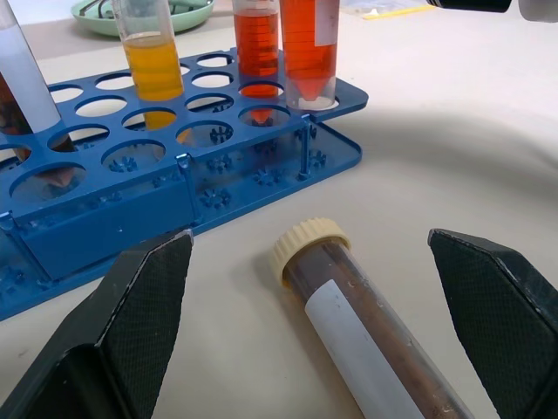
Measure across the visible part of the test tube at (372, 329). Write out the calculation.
Actual span ≈ 2.7 cm
Edges: (332, 358), (395, 314)
Apparent span = √((395 - 332)² + (358 - 314)²) = 77 px
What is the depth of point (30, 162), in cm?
15.5
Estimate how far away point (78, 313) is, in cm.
6.0
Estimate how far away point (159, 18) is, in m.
0.180
